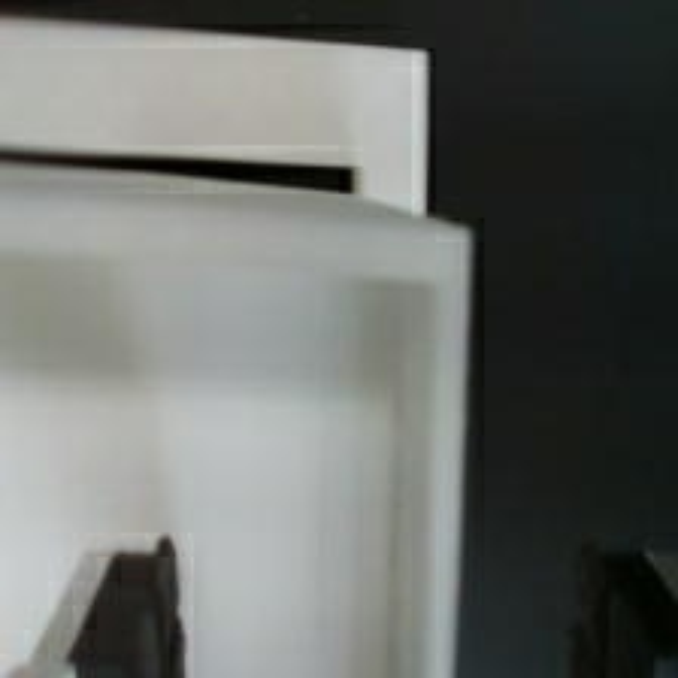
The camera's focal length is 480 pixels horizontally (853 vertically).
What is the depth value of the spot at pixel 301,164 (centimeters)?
14.6 centimeters
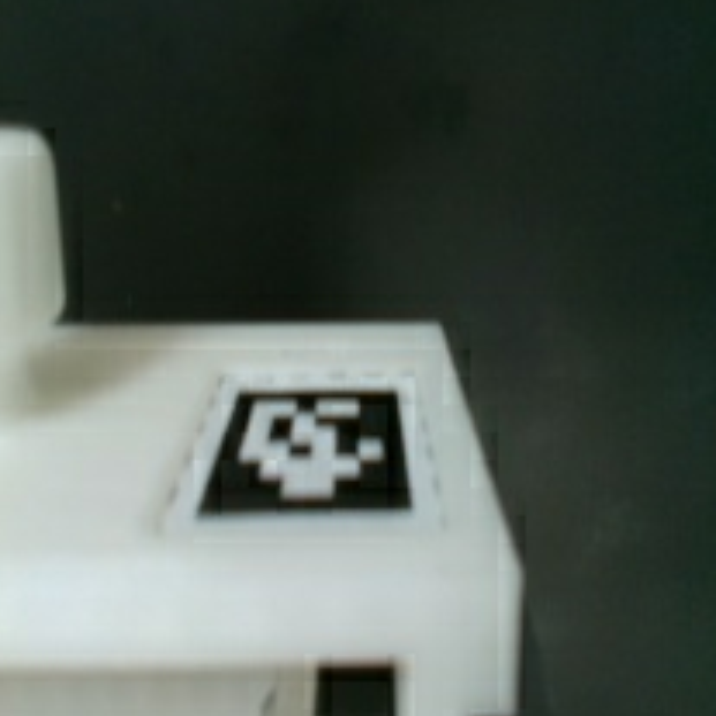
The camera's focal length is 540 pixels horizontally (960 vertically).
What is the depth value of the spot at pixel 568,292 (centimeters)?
12.7 centimeters
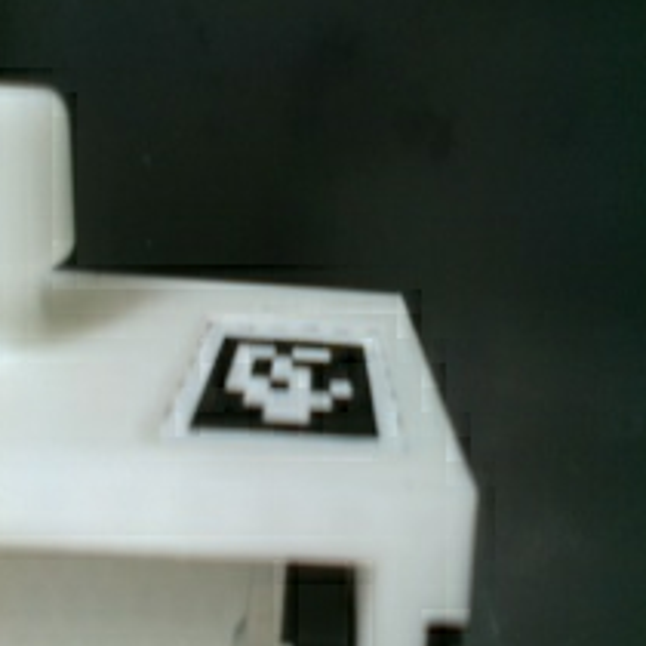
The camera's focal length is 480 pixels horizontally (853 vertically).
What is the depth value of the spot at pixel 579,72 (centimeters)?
12.4 centimeters
